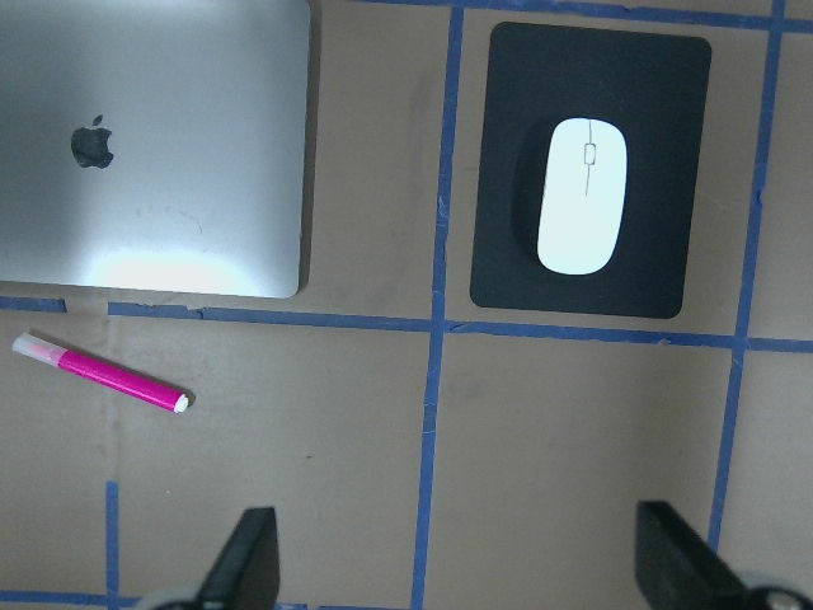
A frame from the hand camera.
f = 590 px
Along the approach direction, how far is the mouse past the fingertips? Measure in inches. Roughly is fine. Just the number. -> 11
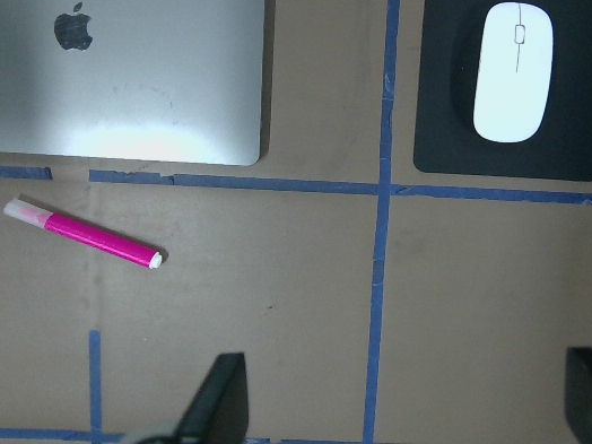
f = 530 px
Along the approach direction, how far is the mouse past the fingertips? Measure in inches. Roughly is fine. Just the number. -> 11
